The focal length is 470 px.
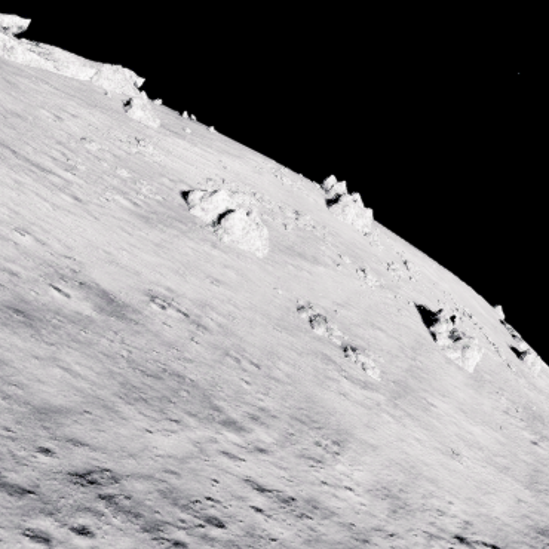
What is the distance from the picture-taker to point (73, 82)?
49.4 metres

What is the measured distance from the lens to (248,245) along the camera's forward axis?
34.9m

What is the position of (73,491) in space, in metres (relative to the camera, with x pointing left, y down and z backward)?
(4.45, 4.80, -11.31)

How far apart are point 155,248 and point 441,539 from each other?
19211mm

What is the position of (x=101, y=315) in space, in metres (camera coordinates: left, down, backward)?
(6.48, 1.47, -18.50)

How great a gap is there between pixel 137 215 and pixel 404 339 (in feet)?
78.1

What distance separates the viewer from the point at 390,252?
61039 millimetres

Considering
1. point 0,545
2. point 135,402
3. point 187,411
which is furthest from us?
point 187,411

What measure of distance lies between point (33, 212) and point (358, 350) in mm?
20160

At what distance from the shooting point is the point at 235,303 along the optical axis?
26901 mm

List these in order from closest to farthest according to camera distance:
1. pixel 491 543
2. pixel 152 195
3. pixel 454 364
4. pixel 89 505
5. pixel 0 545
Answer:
pixel 0 545
pixel 89 505
pixel 491 543
pixel 152 195
pixel 454 364

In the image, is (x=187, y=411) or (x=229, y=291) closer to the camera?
(x=187, y=411)

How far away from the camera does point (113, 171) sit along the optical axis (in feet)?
109

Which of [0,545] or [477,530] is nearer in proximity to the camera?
[0,545]

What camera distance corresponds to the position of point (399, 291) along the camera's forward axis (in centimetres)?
5081

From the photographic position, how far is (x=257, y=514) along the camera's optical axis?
46.8 ft

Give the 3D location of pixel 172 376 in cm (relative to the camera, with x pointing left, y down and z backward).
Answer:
(366, 365, -1794)

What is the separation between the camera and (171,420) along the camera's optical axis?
51.9ft

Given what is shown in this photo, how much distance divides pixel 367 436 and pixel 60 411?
48.6ft

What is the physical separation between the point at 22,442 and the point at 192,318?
36.8 feet

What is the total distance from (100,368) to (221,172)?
34.7 meters

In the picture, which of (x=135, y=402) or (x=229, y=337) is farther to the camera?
(x=229, y=337)

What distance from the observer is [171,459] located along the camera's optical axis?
46.6 feet
